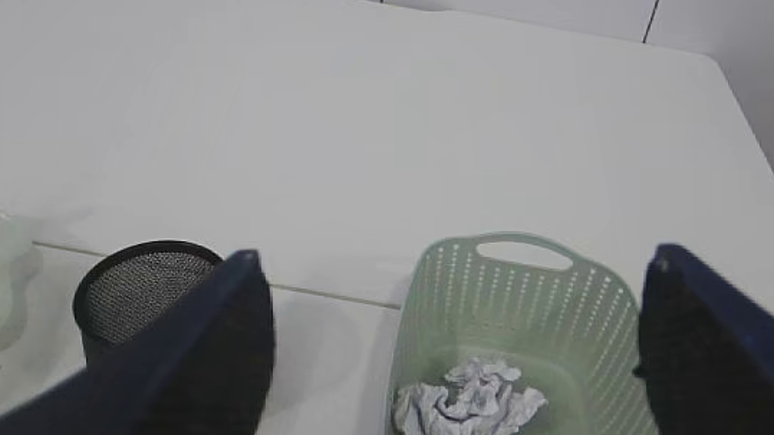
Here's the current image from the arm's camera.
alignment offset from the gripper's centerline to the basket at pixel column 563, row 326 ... Right 8.6 centimetres, down 27.9 centimetres.
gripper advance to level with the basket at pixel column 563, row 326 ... 30.4 centimetres.
